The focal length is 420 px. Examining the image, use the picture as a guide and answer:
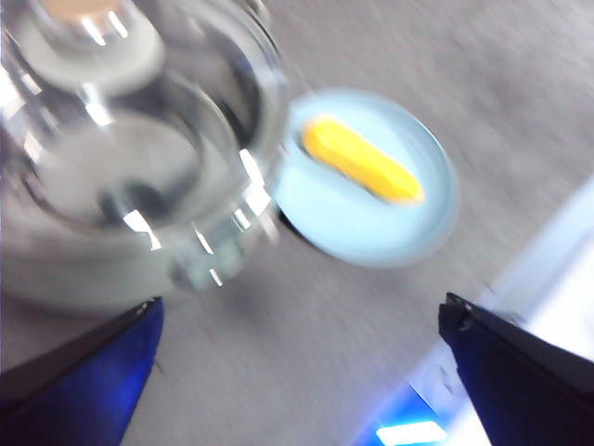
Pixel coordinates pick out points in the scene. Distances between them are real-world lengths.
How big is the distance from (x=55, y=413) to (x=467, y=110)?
1.757ft

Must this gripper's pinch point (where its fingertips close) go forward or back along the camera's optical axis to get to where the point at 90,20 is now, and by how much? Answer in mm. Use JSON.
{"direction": "forward", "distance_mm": 81}

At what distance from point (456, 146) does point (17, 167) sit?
0.432 meters

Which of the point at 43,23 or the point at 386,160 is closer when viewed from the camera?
the point at 43,23

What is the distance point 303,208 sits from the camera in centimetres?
40.4

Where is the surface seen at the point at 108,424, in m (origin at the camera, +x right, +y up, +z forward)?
(-0.038, -0.039, 0.082)

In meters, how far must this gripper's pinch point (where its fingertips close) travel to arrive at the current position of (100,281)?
0.174

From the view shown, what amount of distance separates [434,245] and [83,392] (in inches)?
15.41

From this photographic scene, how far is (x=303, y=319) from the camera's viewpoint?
1.202ft

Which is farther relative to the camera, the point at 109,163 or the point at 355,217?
the point at 355,217

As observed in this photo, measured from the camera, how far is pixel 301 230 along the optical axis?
386 millimetres

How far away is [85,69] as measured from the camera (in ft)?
0.765

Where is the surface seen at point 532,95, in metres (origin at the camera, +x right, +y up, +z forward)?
(0.299, 0.168, 0.555)

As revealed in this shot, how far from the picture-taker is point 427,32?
55.8cm

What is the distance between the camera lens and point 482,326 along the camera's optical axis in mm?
96

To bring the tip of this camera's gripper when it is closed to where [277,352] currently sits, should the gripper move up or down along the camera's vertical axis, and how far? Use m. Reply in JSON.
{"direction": "down", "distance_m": 0.080}

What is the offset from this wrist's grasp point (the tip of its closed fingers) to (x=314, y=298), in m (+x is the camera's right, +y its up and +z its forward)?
(0.009, -0.040, 0.243)

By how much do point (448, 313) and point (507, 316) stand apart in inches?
13.74

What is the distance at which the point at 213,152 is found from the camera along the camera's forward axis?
0.383m

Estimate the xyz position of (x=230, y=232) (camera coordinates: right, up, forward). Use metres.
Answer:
(-0.049, -0.006, 0.280)

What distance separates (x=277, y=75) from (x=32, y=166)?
209 millimetres

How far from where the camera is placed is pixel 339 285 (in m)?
0.386

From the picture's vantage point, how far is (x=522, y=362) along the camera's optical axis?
8.2cm

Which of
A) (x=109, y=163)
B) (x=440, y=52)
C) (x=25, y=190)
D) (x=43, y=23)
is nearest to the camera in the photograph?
(x=43, y=23)

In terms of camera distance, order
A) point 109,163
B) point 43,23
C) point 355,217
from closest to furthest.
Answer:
point 43,23, point 109,163, point 355,217

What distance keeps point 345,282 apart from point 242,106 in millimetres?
180

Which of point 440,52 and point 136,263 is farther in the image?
point 440,52
